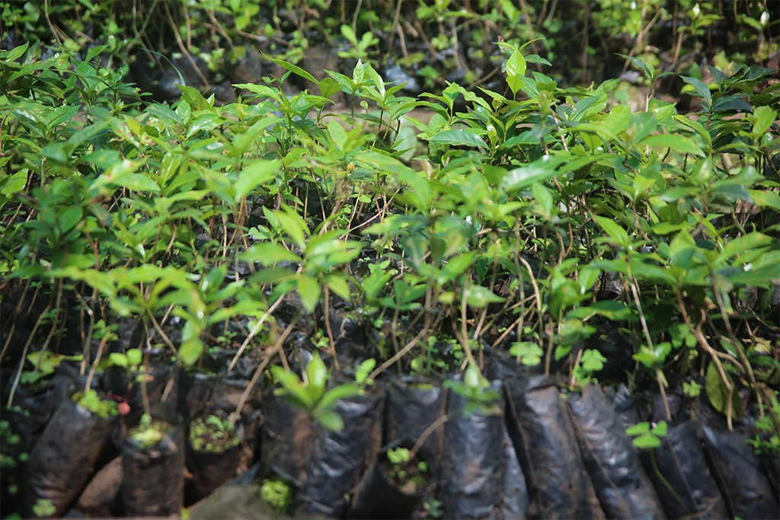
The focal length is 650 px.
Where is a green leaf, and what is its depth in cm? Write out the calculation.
Location: (673, 143)
Opposite edges: (642, 139), (703, 151)
Size in the image = √((703 - 642)² + (151 - 139)²) = 62 px
True size ≈ 8.0 cm
Depth = focal length · true size / size in the image = 650 · 8.0 / 62 = 83.9 cm
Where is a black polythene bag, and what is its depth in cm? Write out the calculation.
Location: (222, 405)
Opposite edges: (183, 374), (257, 441)
Size in the image = √((257 - 183)² + (441 - 374)²) = 100 px
True size ≈ 12.3 cm
Depth = focal length · true size / size in the image = 650 · 12.3 / 100 = 80.0 cm
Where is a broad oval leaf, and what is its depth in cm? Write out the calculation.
Location: (458, 138)
Opposite edges: (429, 137), (487, 143)
Size in the image = √((487 - 429)² + (143 - 137)²) = 58 px
True size ≈ 8.9 cm
Depth = focal length · true size / size in the image = 650 · 8.9 / 58 = 99.7 cm
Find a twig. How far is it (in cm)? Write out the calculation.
Location: (263, 366)
Opposite edges: (230, 419), (298, 313)
Size in the image = √((298 - 230)² + (419 - 313)²) = 126 px
True size ≈ 15.6 cm
Depth = focal length · true size / size in the image = 650 · 15.6 / 126 = 80.5 cm
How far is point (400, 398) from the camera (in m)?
0.79
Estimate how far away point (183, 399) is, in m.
0.81
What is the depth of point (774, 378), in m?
0.85
